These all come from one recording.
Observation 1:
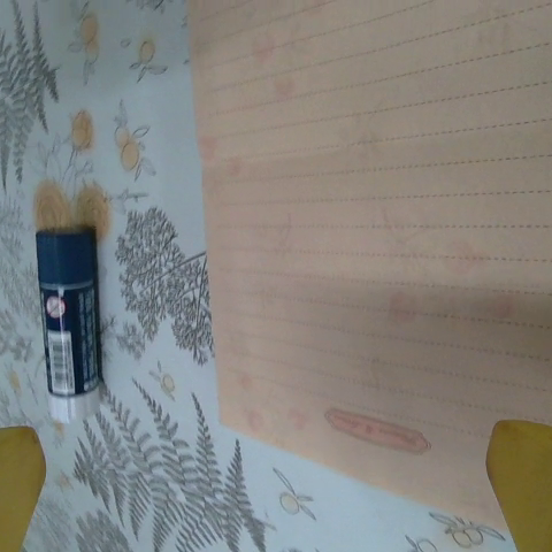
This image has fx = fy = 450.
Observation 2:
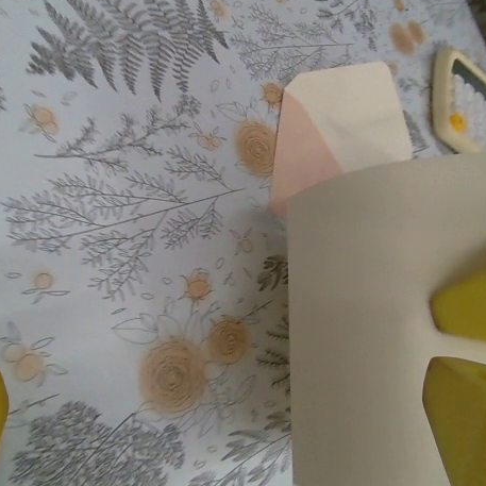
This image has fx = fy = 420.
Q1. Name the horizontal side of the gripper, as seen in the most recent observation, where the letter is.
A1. Right

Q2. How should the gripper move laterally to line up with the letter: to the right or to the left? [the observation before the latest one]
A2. Right

